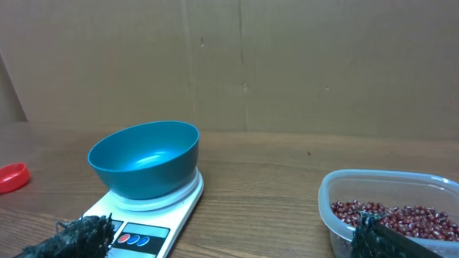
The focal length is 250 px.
Of the white scale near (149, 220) and the bowl near (142, 159), the one with less distance to the fingertips is the white scale.
